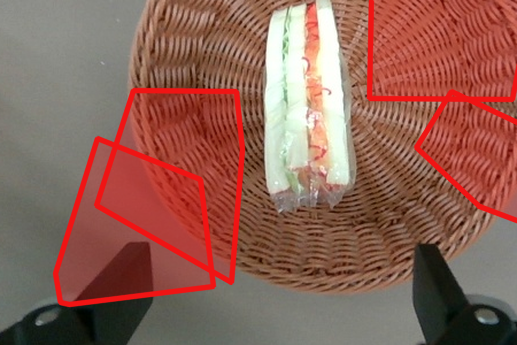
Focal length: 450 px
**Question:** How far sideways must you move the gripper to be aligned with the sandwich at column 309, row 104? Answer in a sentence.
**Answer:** The TCP must translate sideways to align with the sandwich at column 309, row 104, by 0.7 centimeters to the right.

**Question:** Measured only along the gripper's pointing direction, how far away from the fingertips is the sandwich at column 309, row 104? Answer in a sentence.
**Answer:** The approach-axis offset between the TCP and the sandwich at column 309, row 104 is 10.4 centimeters.

